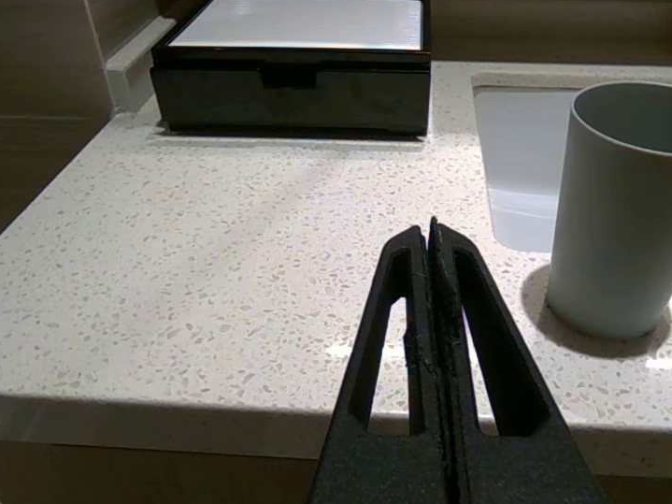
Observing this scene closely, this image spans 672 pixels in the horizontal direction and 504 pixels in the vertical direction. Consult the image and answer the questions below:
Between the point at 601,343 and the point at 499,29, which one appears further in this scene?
the point at 499,29

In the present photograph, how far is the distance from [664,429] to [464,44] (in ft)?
1.67

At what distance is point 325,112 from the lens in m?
0.48

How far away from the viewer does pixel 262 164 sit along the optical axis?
18.37 inches

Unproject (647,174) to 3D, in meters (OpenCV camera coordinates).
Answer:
(0.125, -0.031, 0.238)

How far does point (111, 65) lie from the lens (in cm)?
52.6

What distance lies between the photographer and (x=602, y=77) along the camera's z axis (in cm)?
60.0

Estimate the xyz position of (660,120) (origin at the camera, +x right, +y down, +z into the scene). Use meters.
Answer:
(0.159, -0.065, 0.291)

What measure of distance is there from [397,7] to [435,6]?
148mm

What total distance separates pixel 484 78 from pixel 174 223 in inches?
14.18

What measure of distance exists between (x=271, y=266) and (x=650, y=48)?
51.6 centimetres

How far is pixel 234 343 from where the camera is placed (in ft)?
1.04

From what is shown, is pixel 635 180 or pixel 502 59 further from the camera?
pixel 502 59

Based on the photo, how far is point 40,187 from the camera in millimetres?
603

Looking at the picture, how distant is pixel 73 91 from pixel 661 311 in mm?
484

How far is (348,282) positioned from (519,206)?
346 mm

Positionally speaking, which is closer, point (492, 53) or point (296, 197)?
point (296, 197)

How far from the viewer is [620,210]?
253 millimetres

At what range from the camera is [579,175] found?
10.35 inches

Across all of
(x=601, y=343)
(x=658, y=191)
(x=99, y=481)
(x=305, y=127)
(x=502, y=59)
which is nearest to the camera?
(x=658, y=191)

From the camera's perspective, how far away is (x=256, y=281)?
1.166 feet

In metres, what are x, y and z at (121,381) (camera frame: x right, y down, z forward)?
(-0.103, 0.063, 0.300)

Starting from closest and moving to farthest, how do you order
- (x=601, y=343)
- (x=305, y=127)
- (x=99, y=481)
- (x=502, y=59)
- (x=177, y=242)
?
(x=601, y=343) < (x=99, y=481) < (x=177, y=242) < (x=305, y=127) < (x=502, y=59)
